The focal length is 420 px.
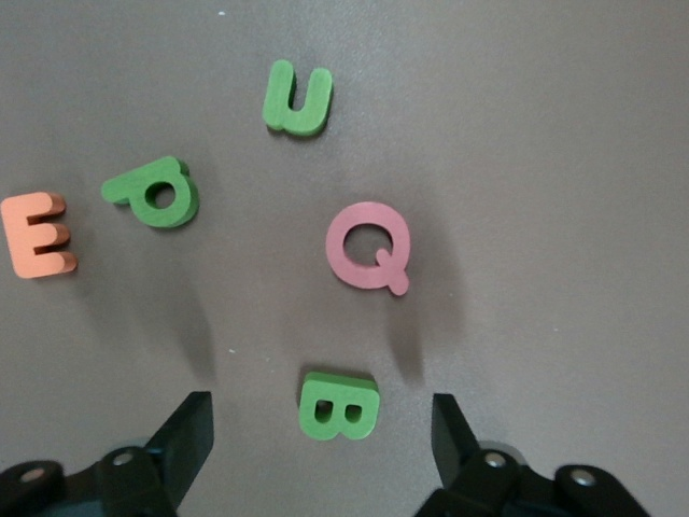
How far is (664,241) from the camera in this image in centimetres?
16.3

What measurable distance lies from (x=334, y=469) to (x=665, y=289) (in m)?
0.154

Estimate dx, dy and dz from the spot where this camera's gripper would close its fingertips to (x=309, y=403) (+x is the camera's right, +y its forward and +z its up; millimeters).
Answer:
(-5, 1, 7)

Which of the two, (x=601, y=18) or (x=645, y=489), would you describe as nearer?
(x=601, y=18)

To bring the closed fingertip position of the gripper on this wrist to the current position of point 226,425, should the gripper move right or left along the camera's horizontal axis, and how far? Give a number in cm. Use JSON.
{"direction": "left", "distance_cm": 4.1}

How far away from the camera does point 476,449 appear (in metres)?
0.116

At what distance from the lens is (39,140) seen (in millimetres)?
162

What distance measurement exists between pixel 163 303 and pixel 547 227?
0.157 metres

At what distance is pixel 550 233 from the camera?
0.537 ft

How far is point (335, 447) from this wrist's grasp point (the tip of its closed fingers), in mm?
20

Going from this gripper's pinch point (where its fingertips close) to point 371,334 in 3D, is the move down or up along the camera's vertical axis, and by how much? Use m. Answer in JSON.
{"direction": "up", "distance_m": 0.033}

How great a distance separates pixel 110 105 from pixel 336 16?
0.306 feet

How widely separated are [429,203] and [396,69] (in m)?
0.052

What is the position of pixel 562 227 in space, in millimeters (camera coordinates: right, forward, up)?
(85, 163, 14)

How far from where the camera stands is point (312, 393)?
0.539ft

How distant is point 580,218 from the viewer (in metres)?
0.163

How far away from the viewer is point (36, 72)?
0.523ft

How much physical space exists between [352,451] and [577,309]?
4.31 inches

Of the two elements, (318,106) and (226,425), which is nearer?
(318,106)

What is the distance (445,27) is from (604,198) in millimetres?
90

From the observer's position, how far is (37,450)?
177mm

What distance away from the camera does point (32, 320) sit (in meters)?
0.171

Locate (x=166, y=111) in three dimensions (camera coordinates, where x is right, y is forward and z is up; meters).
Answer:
(-0.070, 0.161, 0.059)

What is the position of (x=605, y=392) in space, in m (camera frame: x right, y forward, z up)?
(0.106, 0.171, -0.054)
